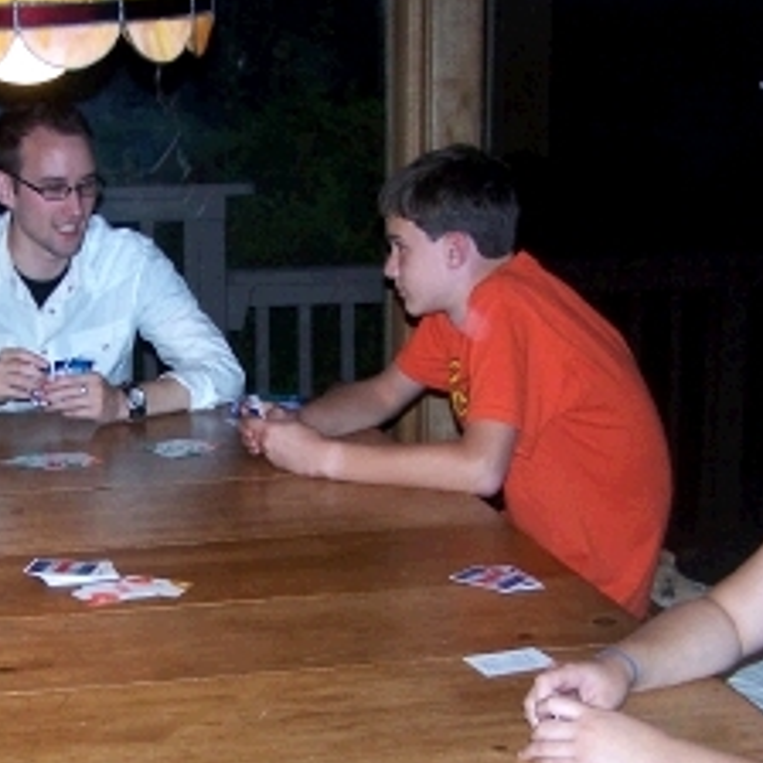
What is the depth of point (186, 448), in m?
3.141
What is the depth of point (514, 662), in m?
1.996
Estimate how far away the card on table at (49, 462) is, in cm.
306.7
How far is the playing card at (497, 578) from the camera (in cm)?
229.9
